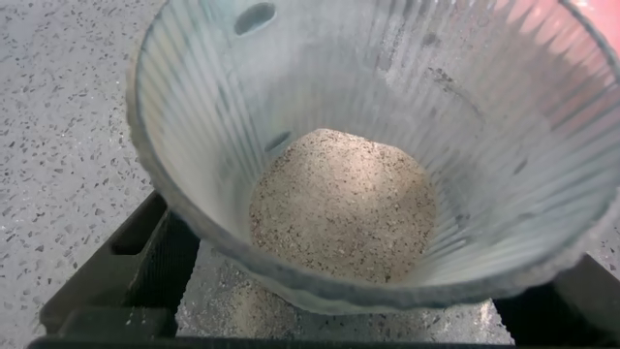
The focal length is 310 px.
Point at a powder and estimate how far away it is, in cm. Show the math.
Pixel: (343, 209)
Edges: (259, 180), (431, 232)
Span in pixels = √((431 - 259)² + (232 - 180)²) = 180 px
Physical span ≈ 8.5 cm
Distance = focal length × physical span / span in pixels = 310 × 8.5 / 180 = 14.6 cm
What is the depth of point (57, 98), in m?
0.188
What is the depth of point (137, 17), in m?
0.224
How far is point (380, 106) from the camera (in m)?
0.153
